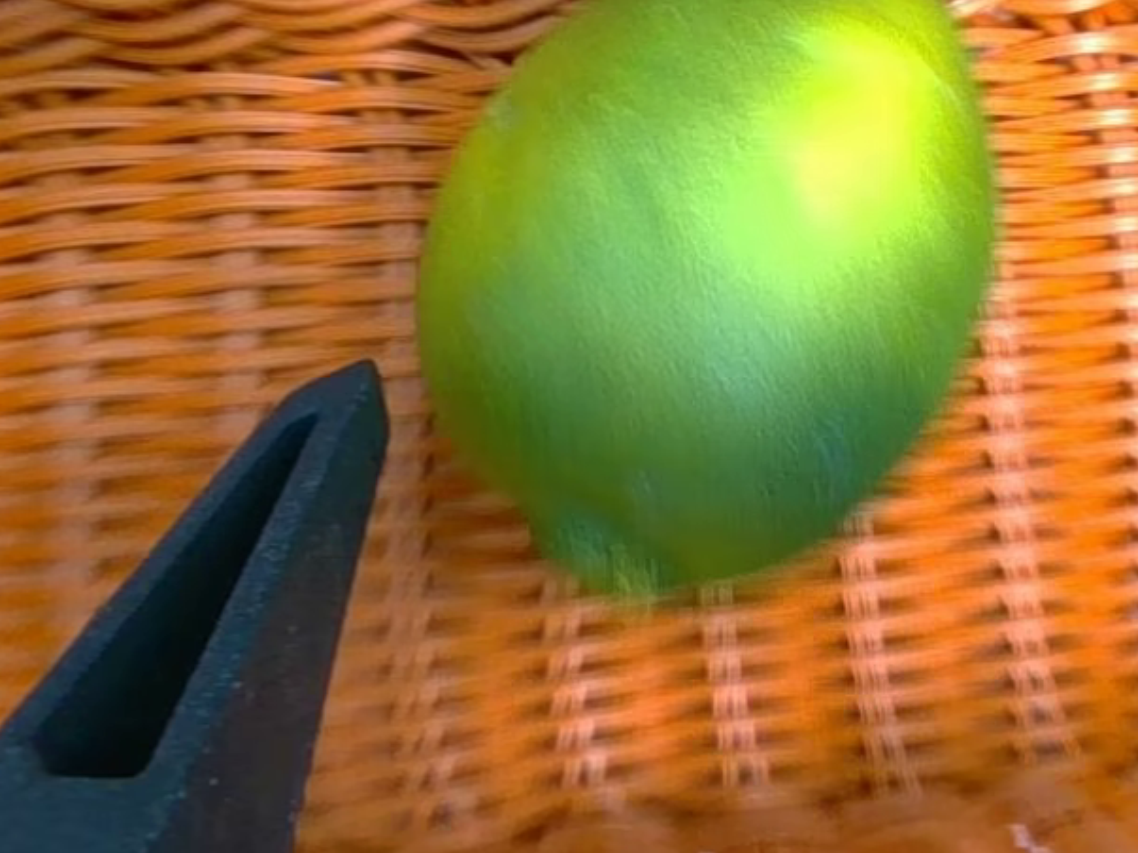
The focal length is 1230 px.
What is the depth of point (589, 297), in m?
0.142
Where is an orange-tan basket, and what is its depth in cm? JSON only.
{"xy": [51, 244], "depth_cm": 18.4}
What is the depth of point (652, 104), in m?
0.144
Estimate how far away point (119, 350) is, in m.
0.185
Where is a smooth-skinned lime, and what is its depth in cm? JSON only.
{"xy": [710, 253], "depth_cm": 14.1}
